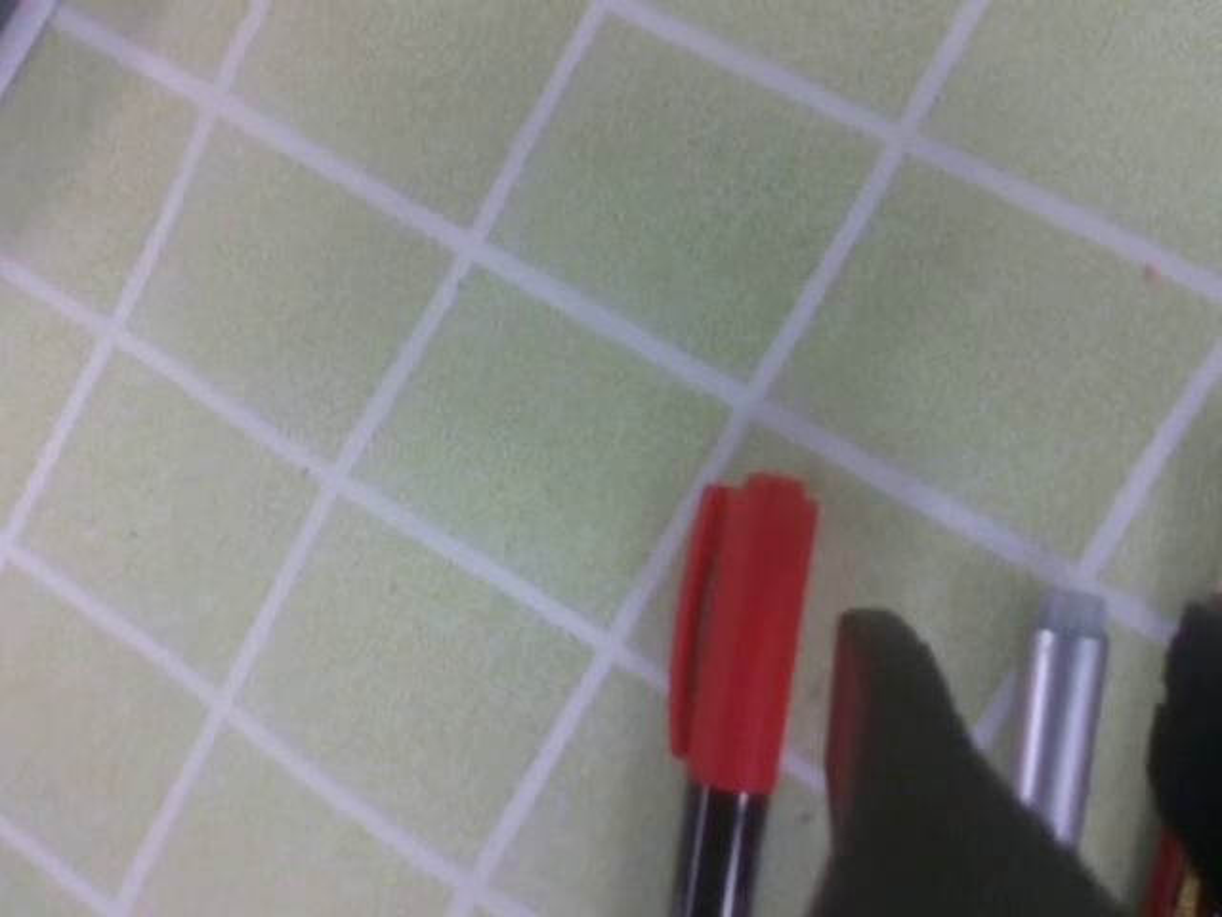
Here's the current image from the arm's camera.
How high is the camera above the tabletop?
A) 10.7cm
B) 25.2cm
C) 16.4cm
C
